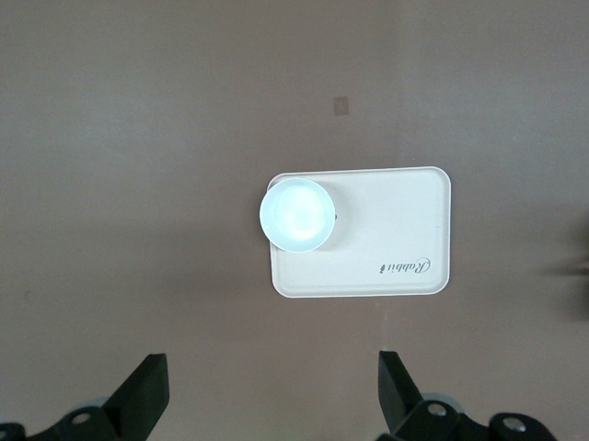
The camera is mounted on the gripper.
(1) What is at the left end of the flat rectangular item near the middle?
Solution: It is a round, pale bluish-white object that looks bright in its center.
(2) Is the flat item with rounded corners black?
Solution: No, the flat item with rounded corners is white.
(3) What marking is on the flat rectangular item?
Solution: Small dark lettering, upside down
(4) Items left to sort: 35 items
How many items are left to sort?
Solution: 35 items
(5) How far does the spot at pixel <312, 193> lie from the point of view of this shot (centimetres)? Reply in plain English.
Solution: Maybe 58.1 centimeters.
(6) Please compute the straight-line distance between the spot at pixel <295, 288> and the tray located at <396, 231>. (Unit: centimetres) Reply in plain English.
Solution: It's about 20.2 centimeters.
